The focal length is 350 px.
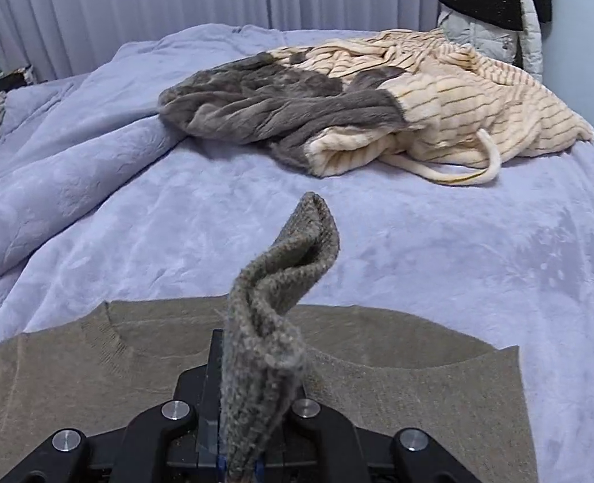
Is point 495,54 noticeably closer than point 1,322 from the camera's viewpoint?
No

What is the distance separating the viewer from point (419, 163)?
48.7 cm

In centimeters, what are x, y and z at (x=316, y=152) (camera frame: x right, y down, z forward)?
(2.7, -11.0, 43.2)

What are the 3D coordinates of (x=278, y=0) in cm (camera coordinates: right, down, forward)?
(-3.3, -106.1, 130.3)

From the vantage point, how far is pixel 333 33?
107.0cm

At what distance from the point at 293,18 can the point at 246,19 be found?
0.689ft

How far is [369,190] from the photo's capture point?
0.42 metres

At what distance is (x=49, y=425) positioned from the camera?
0.21 meters

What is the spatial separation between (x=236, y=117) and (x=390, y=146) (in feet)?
0.73

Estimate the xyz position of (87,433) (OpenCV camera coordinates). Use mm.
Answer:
(-163, 158, 218)

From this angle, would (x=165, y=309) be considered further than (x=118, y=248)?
No

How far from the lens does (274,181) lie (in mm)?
455

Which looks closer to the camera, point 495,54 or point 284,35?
point 284,35

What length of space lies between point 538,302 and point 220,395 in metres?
0.36

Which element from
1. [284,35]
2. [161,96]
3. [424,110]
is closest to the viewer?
[424,110]

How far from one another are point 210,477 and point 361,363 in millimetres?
225

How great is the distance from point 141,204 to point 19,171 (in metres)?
0.22

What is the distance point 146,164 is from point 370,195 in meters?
0.34

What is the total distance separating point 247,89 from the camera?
61.2 cm

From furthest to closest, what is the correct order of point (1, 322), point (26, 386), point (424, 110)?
1. point (424, 110)
2. point (1, 322)
3. point (26, 386)

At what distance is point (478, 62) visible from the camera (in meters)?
0.70

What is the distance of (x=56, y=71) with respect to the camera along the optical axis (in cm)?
137.6

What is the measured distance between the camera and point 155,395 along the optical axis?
25.1 cm
